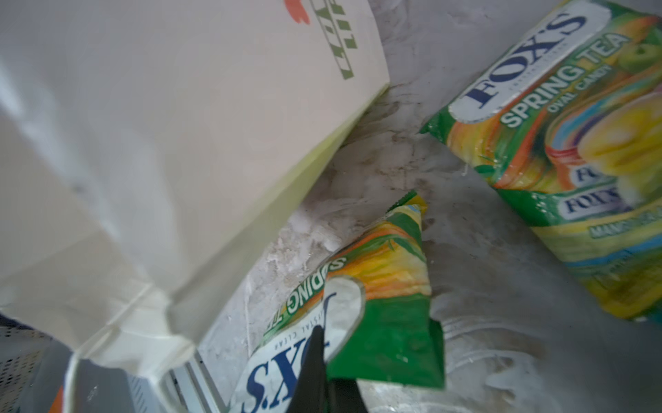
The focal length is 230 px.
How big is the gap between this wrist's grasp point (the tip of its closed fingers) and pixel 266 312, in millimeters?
177

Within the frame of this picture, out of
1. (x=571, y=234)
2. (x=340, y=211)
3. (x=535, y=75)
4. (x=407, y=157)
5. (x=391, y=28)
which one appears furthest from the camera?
(x=391, y=28)

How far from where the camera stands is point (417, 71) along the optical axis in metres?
0.231

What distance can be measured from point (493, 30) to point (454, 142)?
11.9 cm

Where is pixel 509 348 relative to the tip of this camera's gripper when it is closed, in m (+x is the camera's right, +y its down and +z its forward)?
(0.114, 0.032, 0.048)

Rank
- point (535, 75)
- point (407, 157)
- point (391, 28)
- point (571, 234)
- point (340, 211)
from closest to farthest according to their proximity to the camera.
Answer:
point (571, 234) → point (535, 75) → point (407, 157) → point (340, 211) → point (391, 28)

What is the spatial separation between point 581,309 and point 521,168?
0.082 meters

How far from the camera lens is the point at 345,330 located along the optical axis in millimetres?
71

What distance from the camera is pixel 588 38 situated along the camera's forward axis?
0.454ft

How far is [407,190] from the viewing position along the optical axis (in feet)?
0.669

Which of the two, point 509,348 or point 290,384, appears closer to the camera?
point 290,384

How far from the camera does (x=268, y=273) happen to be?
262 mm

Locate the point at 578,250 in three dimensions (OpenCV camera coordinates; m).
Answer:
(0.132, 0.022, 0.121)

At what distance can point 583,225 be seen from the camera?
0.396 feet

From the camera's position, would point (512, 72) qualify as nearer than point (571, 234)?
No

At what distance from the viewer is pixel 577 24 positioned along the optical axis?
0.144 m

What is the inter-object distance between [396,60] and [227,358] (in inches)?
14.15

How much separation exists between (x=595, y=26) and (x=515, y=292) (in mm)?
159

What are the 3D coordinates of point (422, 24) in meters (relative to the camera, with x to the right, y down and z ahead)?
(0.101, -0.176, 0.241)

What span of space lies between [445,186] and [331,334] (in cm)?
15.8

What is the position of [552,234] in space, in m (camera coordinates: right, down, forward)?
(0.126, 0.016, 0.128)

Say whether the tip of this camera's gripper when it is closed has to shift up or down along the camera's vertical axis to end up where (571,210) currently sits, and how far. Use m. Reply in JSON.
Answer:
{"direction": "up", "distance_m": 0.048}

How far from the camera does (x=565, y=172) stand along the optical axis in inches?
4.97

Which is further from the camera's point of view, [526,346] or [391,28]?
[391,28]

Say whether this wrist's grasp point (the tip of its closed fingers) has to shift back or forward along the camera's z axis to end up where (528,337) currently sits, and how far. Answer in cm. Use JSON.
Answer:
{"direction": "forward", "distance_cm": 4.5}

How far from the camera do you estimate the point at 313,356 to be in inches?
2.94
